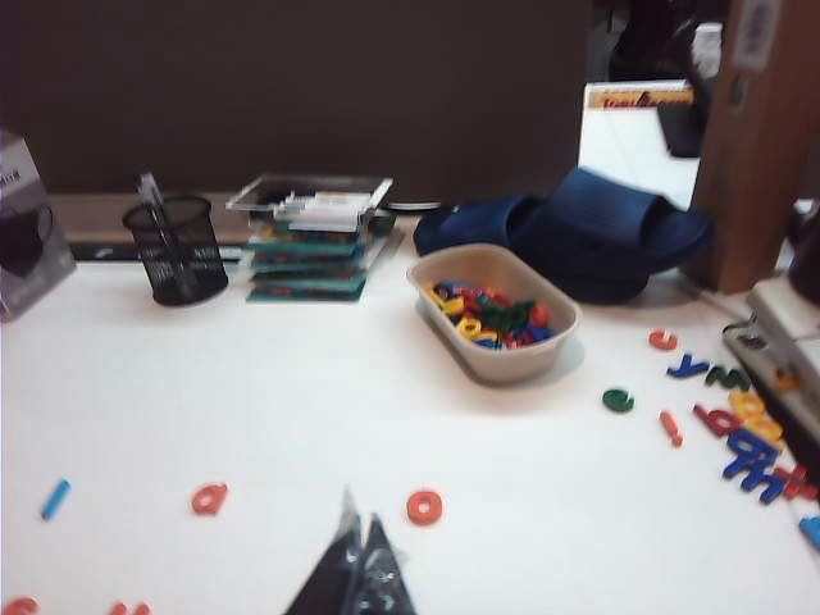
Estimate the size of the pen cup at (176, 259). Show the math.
Actual span ≈ 11.1 cm
Edge pixels: (165, 207), (187, 304)
Span in pixels = sqrt((187 - 165)^2 + (304 - 207)^2) = 99 px
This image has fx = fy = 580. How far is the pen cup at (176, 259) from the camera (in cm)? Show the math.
Depth = focal length * actual span / span in pixels = 580 * 11.1 / 99 = 65.0 cm
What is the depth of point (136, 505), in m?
0.419
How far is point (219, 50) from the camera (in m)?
0.705
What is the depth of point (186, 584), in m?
0.362
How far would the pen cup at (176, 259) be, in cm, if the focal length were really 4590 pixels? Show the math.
Depth = focal length * actual span / span in pixels = 4590 * 11.1 / 99 = 514.6 cm
